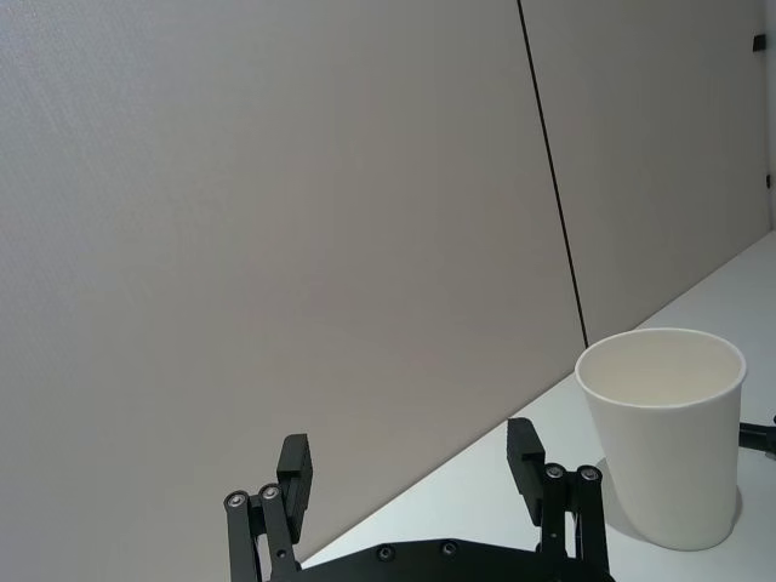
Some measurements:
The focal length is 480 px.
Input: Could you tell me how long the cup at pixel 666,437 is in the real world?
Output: about 133 mm
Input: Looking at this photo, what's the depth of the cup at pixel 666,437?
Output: about 247 mm
